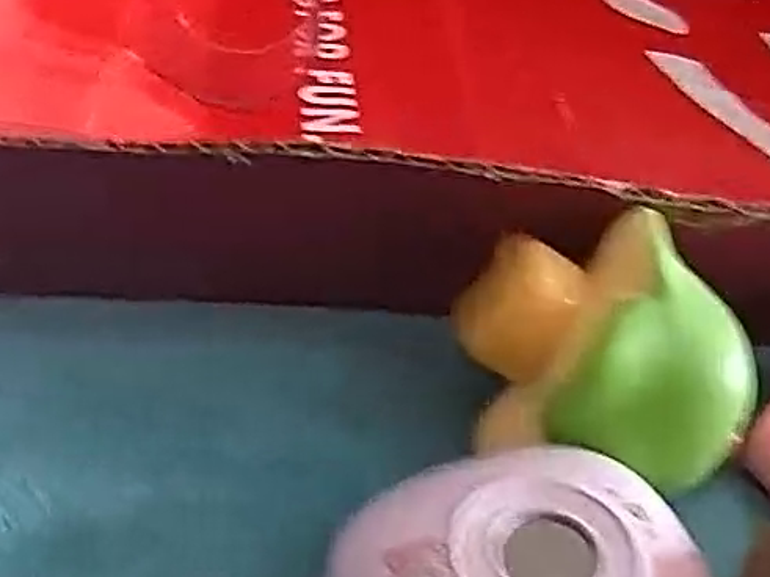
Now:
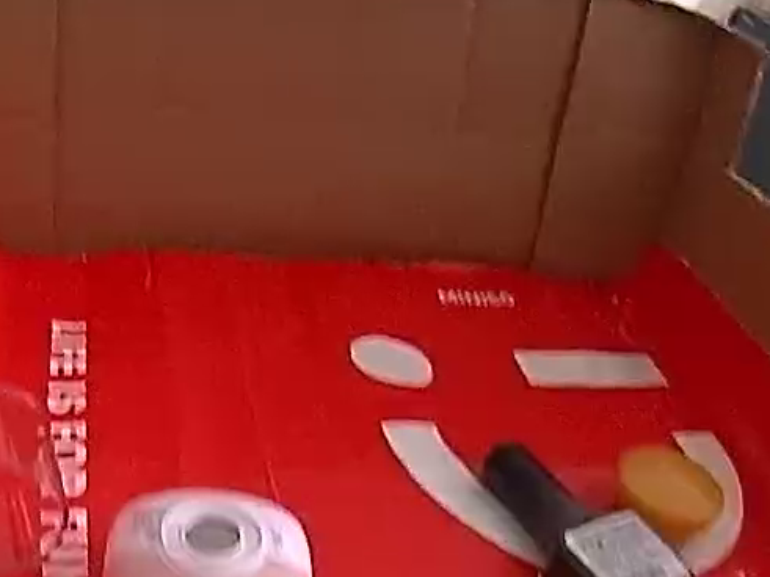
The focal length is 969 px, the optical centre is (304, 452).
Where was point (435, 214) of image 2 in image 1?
out of view
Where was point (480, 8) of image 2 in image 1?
out of view
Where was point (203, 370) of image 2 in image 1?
out of view
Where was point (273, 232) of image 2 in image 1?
out of view
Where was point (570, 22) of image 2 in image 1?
out of view
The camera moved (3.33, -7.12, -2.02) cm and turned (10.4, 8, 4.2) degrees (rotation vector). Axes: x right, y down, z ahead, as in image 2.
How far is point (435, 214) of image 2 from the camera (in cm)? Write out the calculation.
Same point in image 1: out of view, so can't triangulate
Estimated depth ≈ 41.1 cm
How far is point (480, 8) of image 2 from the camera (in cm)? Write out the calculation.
Same point in image 1: out of view, so can't triangulate
Estimated depth ≈ 35.5 cm
